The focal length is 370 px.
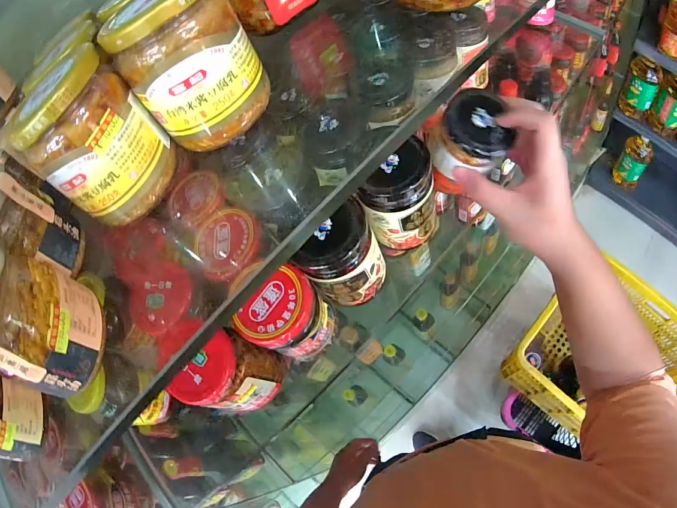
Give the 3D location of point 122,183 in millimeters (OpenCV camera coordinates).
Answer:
(-110, -34, 162)

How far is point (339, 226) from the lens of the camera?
10.43 inches

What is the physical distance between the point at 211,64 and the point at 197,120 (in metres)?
0.03

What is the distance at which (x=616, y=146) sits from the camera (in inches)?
53.43

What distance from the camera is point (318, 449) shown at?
91.7 cm

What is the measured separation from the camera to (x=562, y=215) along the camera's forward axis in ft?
0.87

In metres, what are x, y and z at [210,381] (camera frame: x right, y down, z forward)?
(-0.093, 0.094, 0.245)

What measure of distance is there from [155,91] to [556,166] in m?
0.28

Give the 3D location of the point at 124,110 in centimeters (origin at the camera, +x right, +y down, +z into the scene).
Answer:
(-10.7, -6.8, 14.9)

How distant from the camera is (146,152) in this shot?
168 mm

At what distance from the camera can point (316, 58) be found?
0.885 feet

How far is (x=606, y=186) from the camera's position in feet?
5.10

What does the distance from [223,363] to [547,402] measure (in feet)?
3.00

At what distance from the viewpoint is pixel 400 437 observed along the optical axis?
58.47 inches

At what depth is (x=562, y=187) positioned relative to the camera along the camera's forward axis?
257 mm
